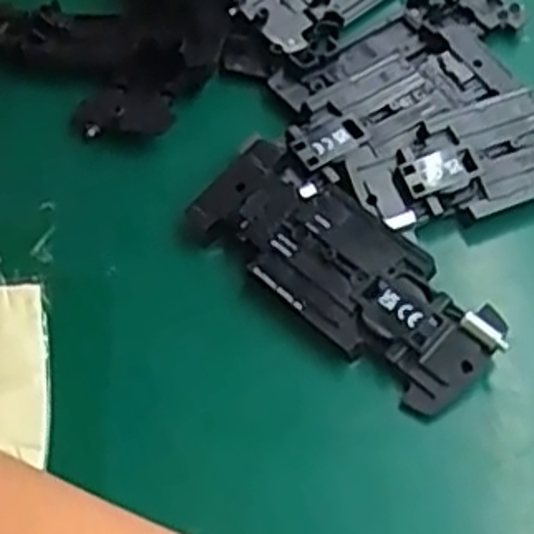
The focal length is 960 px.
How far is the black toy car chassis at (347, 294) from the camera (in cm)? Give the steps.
Opposite edges: (217, 175), (476, 381)
Actual span ≈ 12.4 cm
Apparent span = √((476 − 217)² + (381 − 175)²) = 331 px
Depth = focal length × actual span / apparent span = 960 × 12.4 / 331 = 36.0 cm
